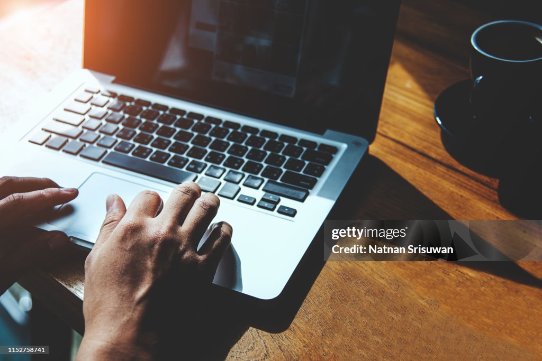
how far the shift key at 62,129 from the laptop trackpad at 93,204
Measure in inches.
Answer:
About 4.2 in apart.
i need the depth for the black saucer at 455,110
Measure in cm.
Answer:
About 66.5 cm.
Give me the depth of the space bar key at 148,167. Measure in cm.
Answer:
Its depth is about 62.1 cm.
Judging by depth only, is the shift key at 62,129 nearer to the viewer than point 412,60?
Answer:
Yep
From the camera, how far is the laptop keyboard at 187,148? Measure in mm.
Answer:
The camera is 638 mm from the laptop keyboard at 187,148.
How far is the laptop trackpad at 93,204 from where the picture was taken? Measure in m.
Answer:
The camera is 0.590 m from the laptop trackpad at 93,204.
